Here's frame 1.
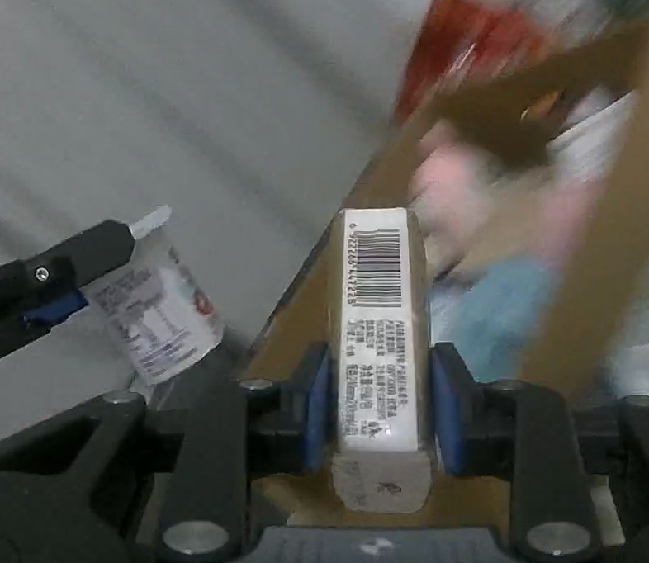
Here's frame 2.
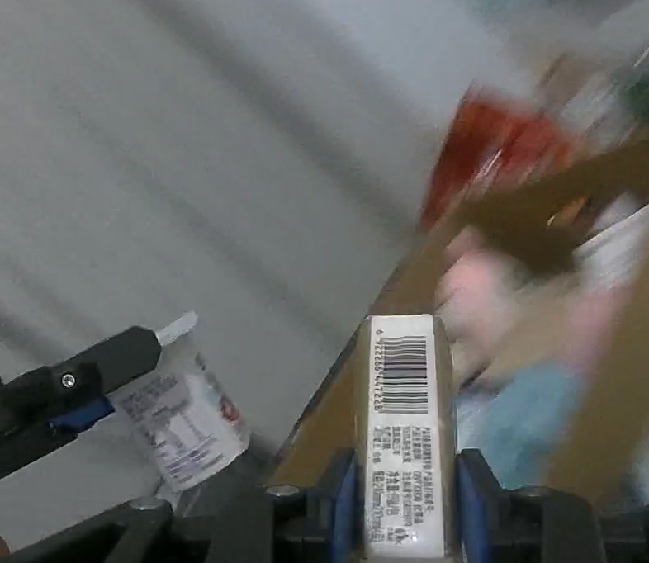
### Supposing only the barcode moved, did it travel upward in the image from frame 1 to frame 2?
no

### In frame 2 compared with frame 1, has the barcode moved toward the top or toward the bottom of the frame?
toward the bottom

